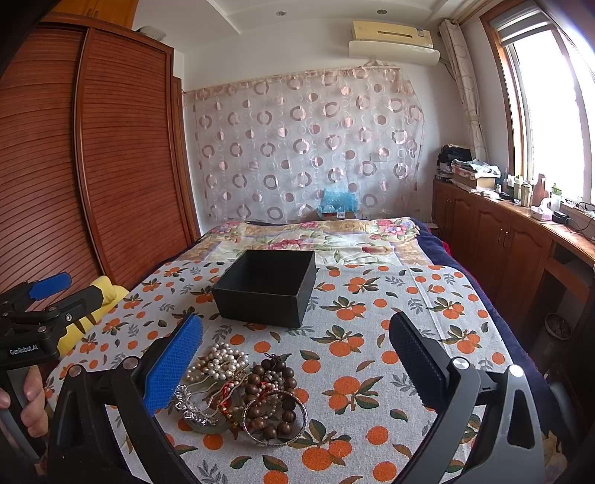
<question>Tell me which of the orange-print cloth at pixel (372, 335) and the open black box at pixel (266, 285) sits nearer to the lens.</question>
<answer>orange-print cloth</answer>
<question>distance the orange-print cloth at pixel (372, 335) and the open black box at pixel (266, 285)
Use centimeters. Number only.</question>
<answer>20.6</answer>
<question>The point at (256, 109) farther than the point at (408, 351) by in centimeters? Number only.</question>
<answer>176.5</answer>
<question>I need to know if the point at (102, 258) is closer than 60 cm to the camera.</question>
<answer>nope</answer>
<question>More than 3 cm between the camera and the point at (418, 357)?</question>
<answer>yep</answer>
